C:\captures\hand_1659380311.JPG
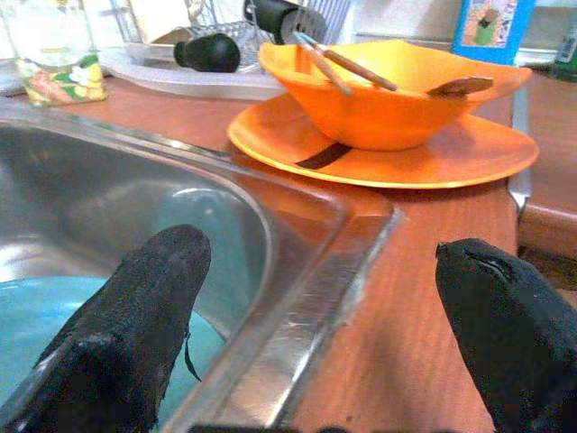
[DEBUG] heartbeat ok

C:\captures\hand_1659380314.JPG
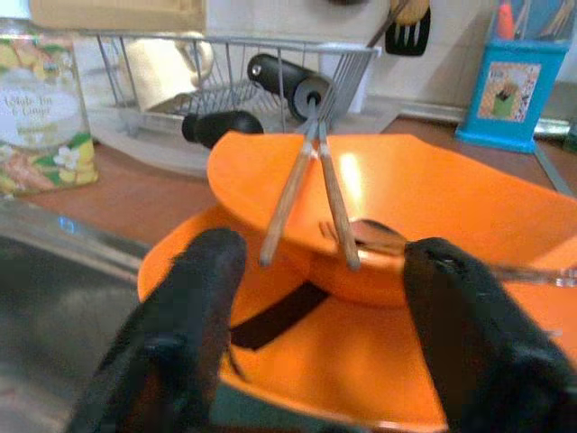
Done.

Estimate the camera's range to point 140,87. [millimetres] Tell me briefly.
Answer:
It's roughly 425 mm from the lens.
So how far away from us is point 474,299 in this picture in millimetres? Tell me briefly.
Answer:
Around 69 mm.
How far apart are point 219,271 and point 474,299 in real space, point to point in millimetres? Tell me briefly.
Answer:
The distance is about 51 mm.
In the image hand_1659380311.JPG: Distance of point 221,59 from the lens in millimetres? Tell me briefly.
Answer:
I'd say 397 mm.
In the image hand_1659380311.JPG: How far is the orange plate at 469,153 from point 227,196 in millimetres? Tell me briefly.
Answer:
About 183 mm, straight-line.
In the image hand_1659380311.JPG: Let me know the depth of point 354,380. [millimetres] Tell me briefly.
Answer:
Its depth is about 125 mm.
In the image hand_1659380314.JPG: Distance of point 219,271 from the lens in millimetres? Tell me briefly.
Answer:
The depth is 78 mm.
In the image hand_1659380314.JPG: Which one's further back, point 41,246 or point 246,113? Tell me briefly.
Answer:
Point 246,113 is more distant.
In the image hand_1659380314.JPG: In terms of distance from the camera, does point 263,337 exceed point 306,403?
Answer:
yes
